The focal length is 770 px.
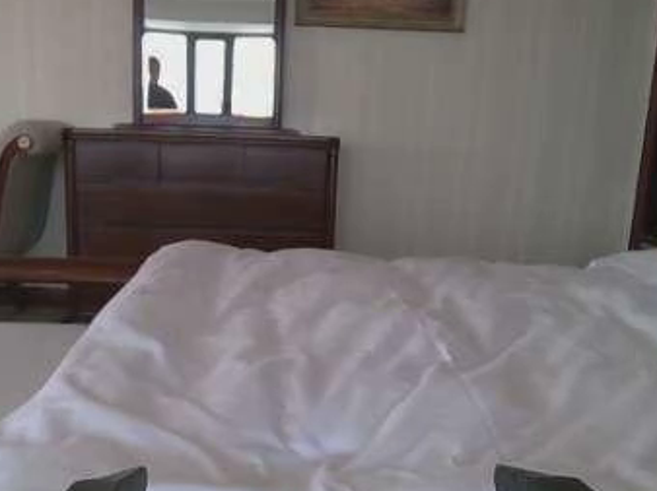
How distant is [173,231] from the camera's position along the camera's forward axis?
326.3 centimetres

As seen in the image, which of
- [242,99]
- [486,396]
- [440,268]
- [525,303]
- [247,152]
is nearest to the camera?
[486,396]

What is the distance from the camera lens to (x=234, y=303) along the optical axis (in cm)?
126.5

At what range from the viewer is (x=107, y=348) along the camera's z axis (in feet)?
3.031

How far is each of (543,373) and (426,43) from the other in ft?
9.906

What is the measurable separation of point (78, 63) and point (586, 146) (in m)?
2.482

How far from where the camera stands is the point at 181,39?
3590 mm

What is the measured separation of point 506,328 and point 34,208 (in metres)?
2.587

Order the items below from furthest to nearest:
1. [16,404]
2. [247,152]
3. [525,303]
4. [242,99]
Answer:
[242,99] > [247,152] > [525,303] > [16,404]

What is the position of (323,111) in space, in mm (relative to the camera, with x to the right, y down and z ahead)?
(-27, -637, 3749)

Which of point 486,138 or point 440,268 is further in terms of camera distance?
point 486,138

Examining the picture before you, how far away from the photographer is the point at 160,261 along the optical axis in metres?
1.493

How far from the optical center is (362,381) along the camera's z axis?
2.916 feet

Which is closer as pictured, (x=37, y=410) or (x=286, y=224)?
(x=37, y=410)

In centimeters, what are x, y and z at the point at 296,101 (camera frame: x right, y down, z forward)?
(-15.6, -68.1, 372.8)

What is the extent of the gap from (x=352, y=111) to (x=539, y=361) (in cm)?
286.8

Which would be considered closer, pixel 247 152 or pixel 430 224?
pixel 247 152

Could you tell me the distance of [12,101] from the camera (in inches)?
140.74

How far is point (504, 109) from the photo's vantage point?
12.616 feet

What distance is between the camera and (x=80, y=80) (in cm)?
359.7

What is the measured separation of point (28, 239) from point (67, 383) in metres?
2.739

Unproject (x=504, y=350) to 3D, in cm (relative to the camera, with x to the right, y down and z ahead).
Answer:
(24.3, 14.7, 107.0)

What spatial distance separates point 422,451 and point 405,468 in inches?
1.77
